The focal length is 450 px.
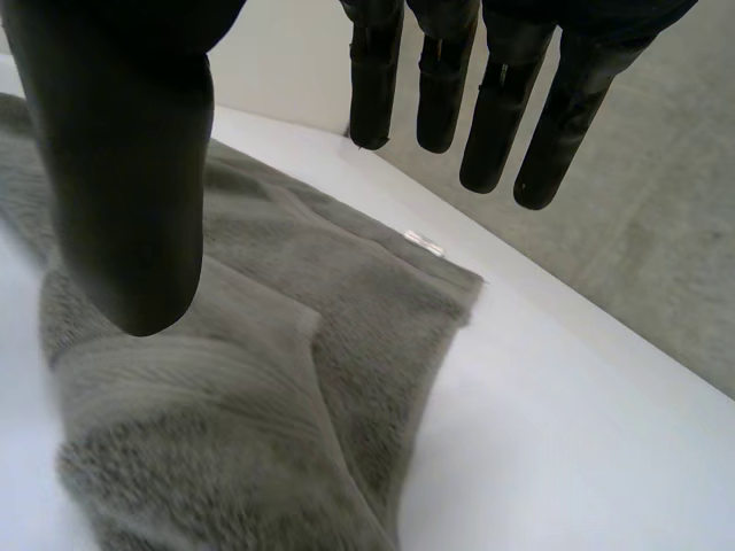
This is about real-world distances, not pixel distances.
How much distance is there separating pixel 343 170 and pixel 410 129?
0.232m

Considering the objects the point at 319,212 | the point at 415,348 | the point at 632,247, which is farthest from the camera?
the point at 632,247

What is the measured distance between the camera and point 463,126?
781mm

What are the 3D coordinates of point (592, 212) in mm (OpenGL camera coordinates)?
(325, 84, -640)

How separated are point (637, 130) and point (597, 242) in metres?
0.156

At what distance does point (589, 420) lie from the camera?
37.3 centimetres

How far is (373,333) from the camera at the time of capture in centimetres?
35.0

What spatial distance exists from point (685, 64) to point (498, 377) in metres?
0.484

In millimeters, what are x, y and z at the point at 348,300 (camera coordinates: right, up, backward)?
(-12, -23, -373)

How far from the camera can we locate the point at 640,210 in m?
0.597

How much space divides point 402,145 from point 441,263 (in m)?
0.433

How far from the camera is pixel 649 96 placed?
0.584 metres

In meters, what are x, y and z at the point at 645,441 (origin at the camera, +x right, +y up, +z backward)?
(0.239, -0.144, -0.380)

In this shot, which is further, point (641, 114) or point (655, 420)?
point (641, 114)

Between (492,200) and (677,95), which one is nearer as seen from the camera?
(677,95)

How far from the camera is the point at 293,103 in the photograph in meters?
0.850

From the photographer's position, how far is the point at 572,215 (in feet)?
2.164

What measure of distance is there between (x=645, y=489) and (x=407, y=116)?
720mm

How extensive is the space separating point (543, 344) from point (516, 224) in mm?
311

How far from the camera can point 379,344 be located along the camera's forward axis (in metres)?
0.341

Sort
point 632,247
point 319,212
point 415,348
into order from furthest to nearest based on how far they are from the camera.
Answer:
point 632,247, point 319,212, point 415,348

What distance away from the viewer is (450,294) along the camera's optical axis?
0.456 metres
